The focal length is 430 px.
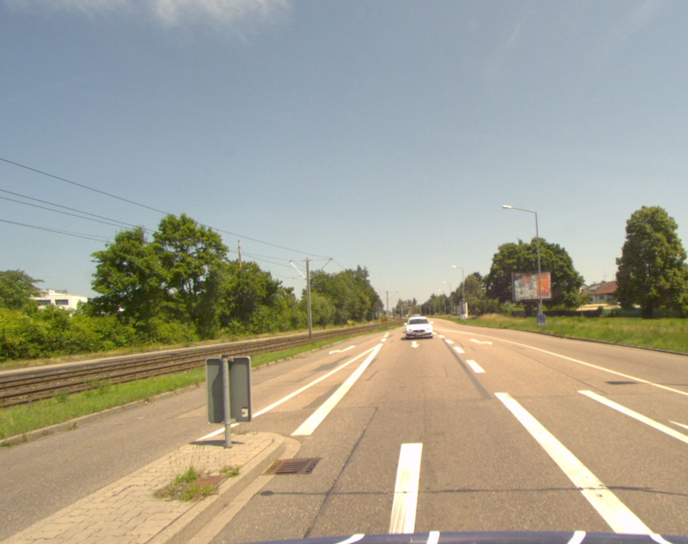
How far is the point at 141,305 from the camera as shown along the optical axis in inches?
1408

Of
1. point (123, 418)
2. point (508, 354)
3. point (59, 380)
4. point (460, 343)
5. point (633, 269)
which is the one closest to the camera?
point (123, 418)

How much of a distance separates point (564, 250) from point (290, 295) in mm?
47474

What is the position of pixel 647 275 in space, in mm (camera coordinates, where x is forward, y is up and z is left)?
(47929, -139, -38375)

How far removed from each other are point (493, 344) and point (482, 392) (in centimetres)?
1319

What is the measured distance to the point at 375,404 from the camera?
323 inches

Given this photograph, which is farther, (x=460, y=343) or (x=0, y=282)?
(x=0, y=282)

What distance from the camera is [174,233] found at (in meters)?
42.3

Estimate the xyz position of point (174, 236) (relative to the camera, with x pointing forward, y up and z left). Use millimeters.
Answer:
(41371, 2753, 13771)

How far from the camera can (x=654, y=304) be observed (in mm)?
46955

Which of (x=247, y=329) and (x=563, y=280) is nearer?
(x=247, y=329)

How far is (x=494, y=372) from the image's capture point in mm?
11094

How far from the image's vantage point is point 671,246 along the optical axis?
46.4 meters

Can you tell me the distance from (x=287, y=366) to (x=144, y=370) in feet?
23.4

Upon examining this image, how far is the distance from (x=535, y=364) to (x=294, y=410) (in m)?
7.95

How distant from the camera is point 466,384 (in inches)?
374

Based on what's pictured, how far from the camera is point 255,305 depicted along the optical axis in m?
54.2

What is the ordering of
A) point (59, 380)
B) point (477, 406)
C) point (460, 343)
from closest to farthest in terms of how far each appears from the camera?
1. point (477, 406)
2. point (59, 380)
3. point (460, 343)

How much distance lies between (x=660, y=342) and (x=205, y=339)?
37.8 meters

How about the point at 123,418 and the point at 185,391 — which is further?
the point at 185,391

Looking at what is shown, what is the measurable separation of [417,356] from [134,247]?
25914 mm

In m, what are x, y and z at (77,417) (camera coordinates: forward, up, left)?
(8.98, -2.75, 4.77)

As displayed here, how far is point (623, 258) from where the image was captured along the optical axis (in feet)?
164
